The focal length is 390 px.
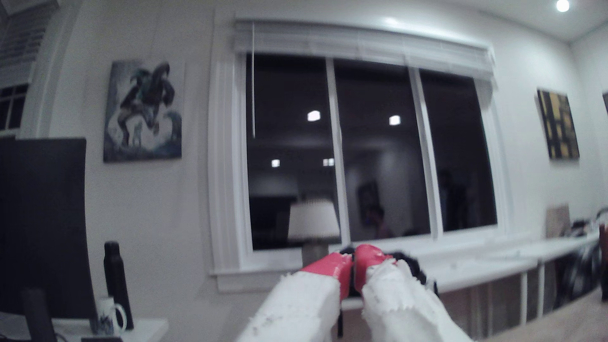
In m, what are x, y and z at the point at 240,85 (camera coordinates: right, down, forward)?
(-0.410, -0.489, 1.953)

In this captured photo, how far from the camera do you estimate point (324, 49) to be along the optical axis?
2130mm

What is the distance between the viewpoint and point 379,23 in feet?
7.419

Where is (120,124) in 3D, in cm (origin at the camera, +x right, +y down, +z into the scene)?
(-100.2, -27.3, 172.2)

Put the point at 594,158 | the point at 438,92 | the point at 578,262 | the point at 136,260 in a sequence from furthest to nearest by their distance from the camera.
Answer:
the point at 594,158, the point at 438,92, the point at 578,262, the point at 136,260

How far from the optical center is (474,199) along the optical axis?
227.6 cm

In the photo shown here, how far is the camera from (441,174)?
7.361 ft

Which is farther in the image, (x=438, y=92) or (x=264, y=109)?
(x=438, y=92)

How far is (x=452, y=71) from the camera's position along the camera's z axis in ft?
7.768

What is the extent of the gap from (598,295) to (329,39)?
194.2 centimetres

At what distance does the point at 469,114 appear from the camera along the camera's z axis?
7.852 feet

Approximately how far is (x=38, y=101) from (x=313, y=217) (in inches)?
65.59

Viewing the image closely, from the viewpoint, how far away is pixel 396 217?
211.5 centimetres

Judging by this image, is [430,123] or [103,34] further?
[430,123]

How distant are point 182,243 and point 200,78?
2.786 ft

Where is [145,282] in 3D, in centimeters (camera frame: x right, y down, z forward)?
(-82.0, 49.2, 161.7)

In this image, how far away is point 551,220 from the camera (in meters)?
2.307

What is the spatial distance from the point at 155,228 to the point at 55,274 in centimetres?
109.0

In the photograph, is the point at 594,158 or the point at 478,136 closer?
the point at 478,136

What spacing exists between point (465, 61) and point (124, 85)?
6.997 feet

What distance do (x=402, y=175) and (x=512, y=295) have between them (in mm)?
1069

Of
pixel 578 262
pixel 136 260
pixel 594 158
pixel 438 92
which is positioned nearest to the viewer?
pixel 136 260

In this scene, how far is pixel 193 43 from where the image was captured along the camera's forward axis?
6.314 ft
